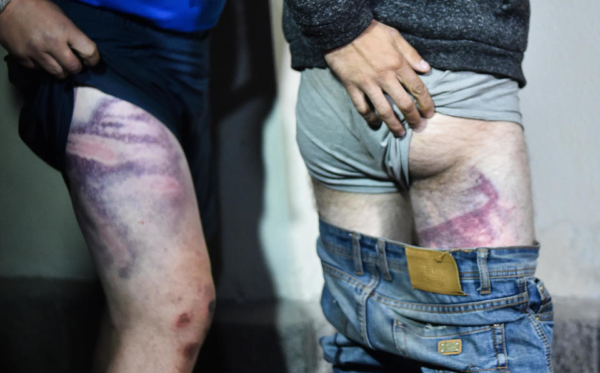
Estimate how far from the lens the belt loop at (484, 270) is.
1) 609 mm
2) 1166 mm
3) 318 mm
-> 2
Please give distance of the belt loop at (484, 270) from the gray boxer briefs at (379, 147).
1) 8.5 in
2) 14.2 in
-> 1
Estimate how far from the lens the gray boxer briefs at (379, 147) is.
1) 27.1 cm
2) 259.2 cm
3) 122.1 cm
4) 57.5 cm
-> 3
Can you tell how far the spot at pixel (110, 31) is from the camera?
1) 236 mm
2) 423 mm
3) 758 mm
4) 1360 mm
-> 4
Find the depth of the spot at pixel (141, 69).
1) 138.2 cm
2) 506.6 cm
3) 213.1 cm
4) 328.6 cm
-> 1
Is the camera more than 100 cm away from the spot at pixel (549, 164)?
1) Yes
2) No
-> 1
